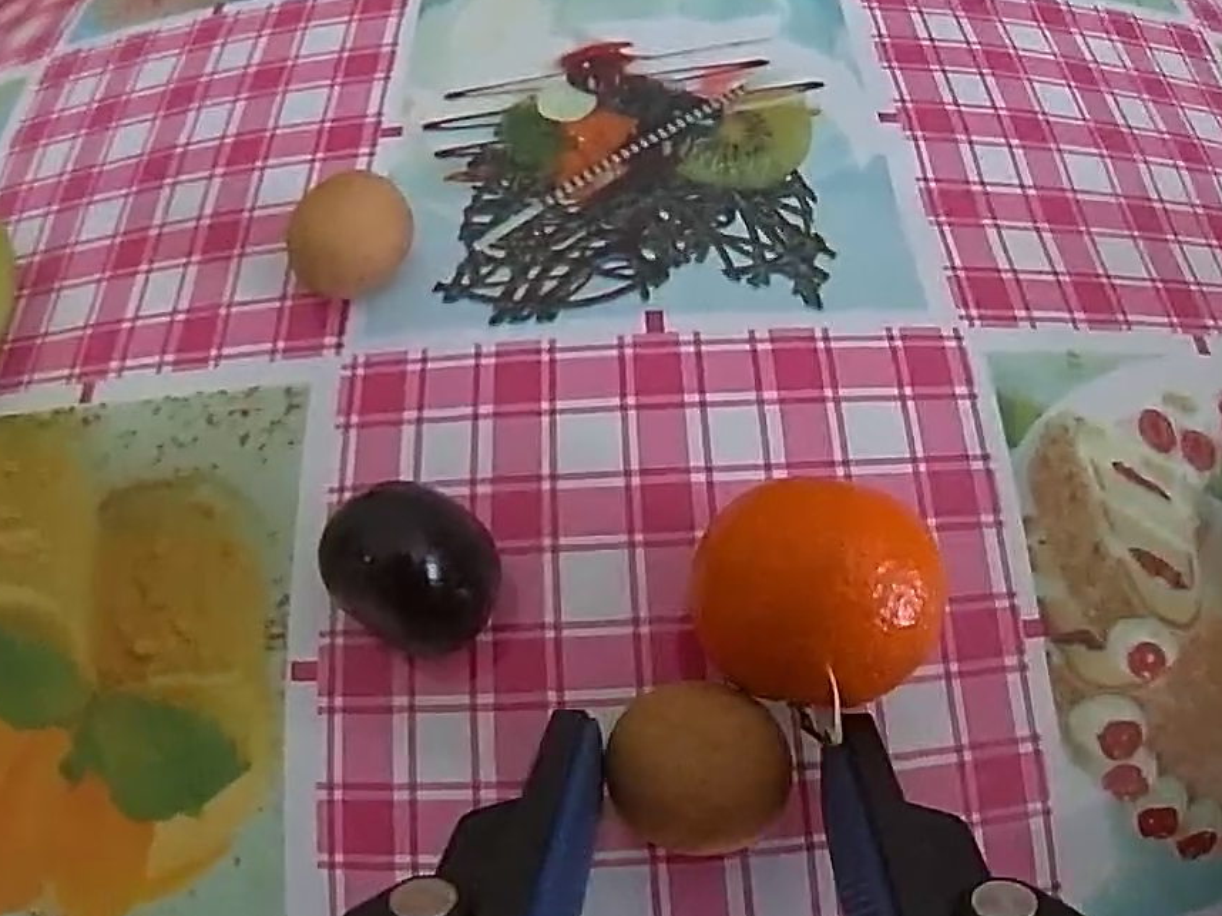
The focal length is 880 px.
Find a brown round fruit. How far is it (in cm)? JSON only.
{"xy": [698, 758], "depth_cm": 11.4}
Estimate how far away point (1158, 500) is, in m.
0.156
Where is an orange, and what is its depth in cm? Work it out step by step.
Pixel: (816, 579)
Edge pixels: (690, 591), (944, 591)
Apparent size = 944 - 690 = 254 px
Actual size: about 3.6 cm
Depth = focal length * actual size / apparent size = 880 * 3.6 / 254 = 12.5 cm
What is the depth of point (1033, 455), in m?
0.158
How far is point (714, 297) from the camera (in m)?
0.166
